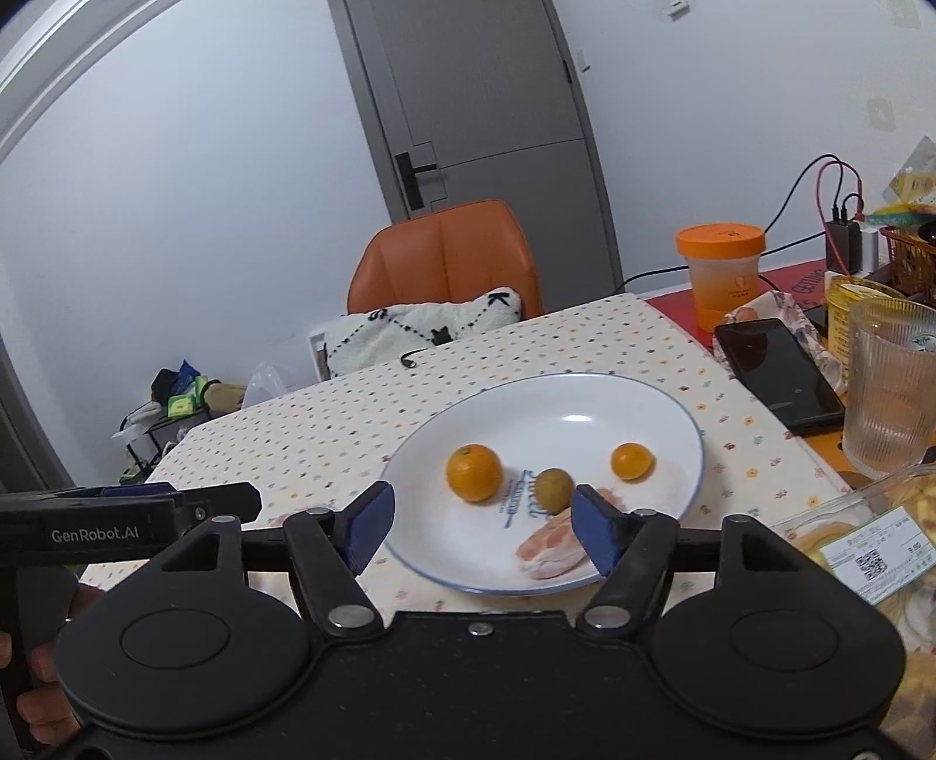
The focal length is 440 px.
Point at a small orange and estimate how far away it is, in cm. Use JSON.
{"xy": [472, 470], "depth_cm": 27.7}
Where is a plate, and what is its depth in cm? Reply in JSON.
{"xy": [570, 420], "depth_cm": 32.8}
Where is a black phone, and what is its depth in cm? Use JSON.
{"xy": [765, 355], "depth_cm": 32.4}
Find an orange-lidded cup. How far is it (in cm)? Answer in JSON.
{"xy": [723, 254], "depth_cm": 37.1}
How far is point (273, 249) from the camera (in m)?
1.616
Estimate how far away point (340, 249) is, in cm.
165.8
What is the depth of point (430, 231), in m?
1.011
